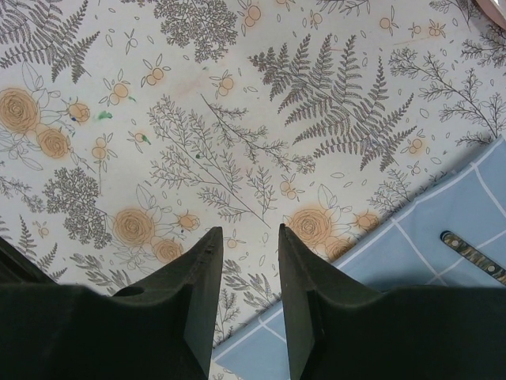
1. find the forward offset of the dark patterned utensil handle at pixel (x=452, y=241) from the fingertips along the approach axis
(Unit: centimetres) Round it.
Something like 7 centimetres.
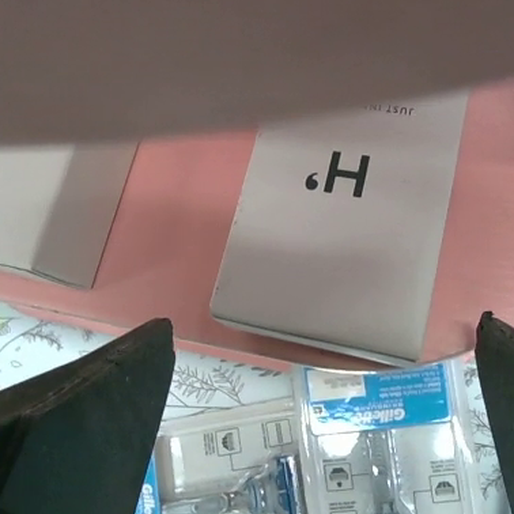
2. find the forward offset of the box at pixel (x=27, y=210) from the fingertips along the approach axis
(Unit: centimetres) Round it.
Something like 3 centimetres.
